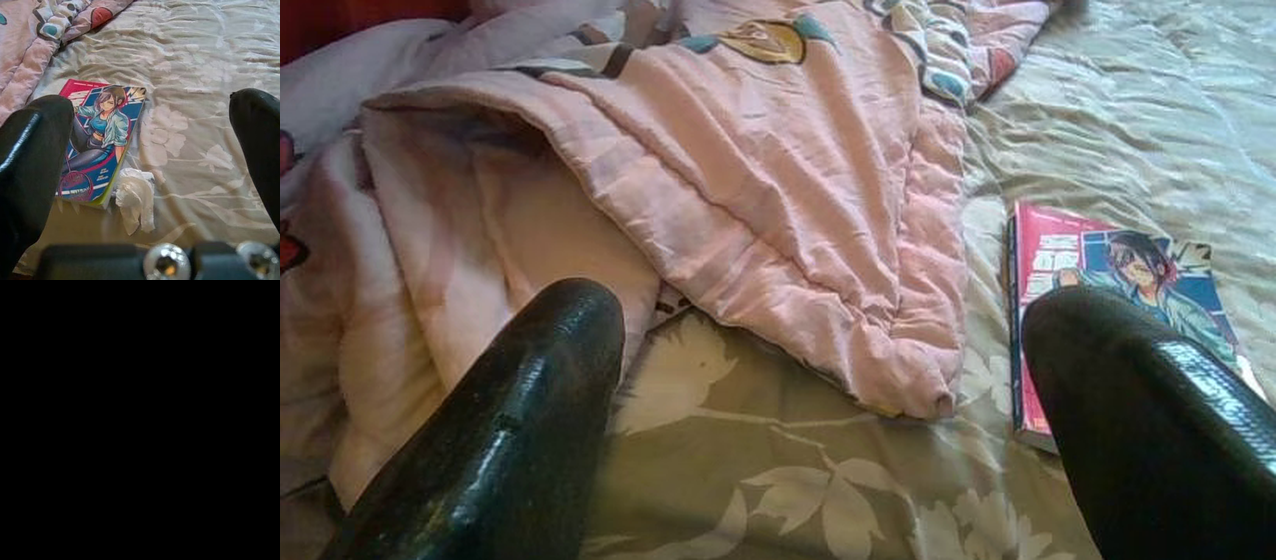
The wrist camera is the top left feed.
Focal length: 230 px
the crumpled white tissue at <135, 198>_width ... 45 millimetres.
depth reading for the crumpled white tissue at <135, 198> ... 280 millimetres.
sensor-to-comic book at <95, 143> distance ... 323 millimetres.
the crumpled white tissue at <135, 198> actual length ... 74 millimetres.
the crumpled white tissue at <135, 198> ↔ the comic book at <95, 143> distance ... 97 millimetres.
